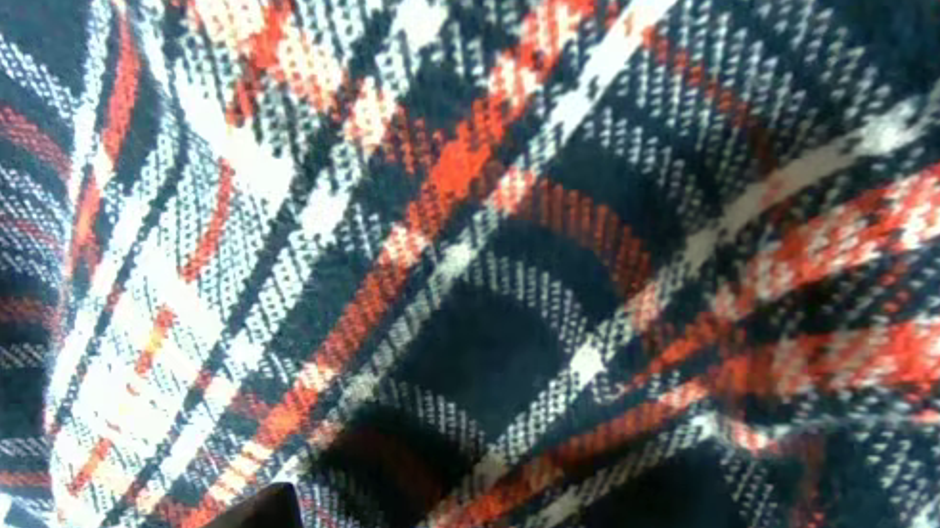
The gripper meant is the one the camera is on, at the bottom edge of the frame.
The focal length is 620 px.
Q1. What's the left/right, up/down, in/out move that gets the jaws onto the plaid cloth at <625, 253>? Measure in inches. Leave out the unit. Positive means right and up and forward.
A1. [+0.3, +1.9, -0.5]

